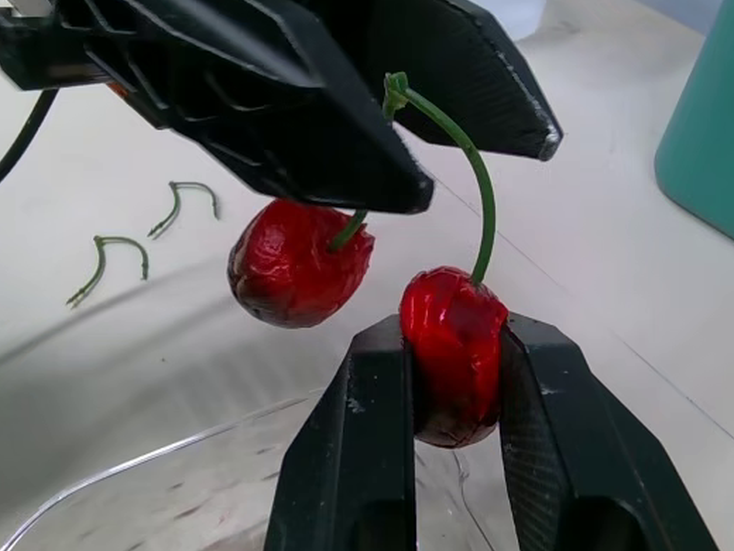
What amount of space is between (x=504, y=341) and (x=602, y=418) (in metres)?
0.020

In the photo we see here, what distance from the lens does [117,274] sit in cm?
32.6

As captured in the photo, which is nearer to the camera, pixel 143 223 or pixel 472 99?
pixel 472 99

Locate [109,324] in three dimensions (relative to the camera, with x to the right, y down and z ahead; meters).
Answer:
(-0.139, 0.026, 0.304)

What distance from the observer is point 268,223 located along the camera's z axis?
100 mm

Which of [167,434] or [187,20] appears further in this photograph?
[167,434]

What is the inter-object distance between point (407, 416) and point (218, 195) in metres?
0.327

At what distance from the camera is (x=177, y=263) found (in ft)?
1.088

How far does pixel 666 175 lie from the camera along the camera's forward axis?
14.87 inches

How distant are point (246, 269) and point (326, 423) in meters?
0.043

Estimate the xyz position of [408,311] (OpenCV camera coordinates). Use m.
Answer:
(0.006, 0.005, 0.083)

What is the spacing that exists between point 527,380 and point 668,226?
13.90 inches

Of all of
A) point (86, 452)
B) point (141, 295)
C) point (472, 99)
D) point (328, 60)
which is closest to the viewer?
point (328, 60)

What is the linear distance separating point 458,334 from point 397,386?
0.045ft

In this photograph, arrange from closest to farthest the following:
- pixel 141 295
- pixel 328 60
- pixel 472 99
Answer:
pixel 328 60 < pixel 472 99 < pixel 141 295

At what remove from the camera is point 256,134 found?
82 mm

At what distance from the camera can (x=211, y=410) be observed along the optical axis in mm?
275

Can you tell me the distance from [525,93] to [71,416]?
26.6 cm

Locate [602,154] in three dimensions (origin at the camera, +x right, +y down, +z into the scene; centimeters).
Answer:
(18.0, -9.3, 41.3)

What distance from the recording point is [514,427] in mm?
76

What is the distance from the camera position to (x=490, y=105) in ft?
0.316

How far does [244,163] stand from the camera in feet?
0.291

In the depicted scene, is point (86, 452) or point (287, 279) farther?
point (86, 452)
